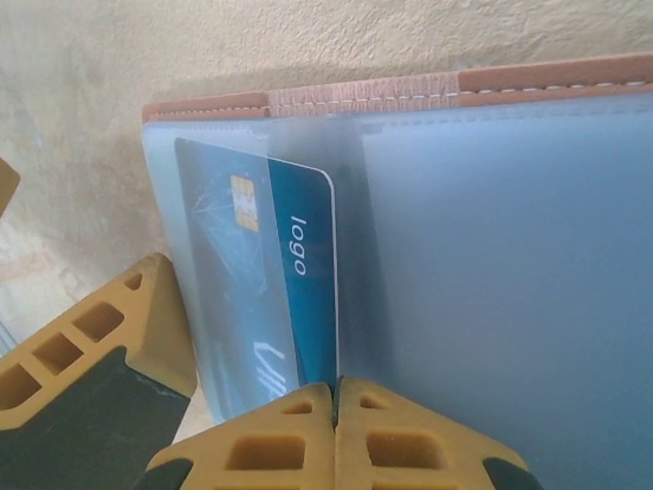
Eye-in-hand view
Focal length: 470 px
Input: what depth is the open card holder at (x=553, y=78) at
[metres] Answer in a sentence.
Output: Measured from the camera, the open card holder at (x=553, y=78) is 0.062 meters away.
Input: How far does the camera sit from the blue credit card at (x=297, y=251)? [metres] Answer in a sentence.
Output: The depth of the blue credit card at (x=297, y=251) is 0.094 meters.
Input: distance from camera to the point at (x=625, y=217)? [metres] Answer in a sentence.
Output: Looking through the camera, the point at (x=625, y=217) is about 0.057 meters away.
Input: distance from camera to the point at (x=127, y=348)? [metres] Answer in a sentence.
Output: Relative to the camera, the point at (x=127, y=348) sits at a depth of 0.114 meters.
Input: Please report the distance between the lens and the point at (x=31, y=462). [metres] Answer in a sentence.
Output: The point at (x=31, y=462) appears at a camera distance of 0.098 meters.
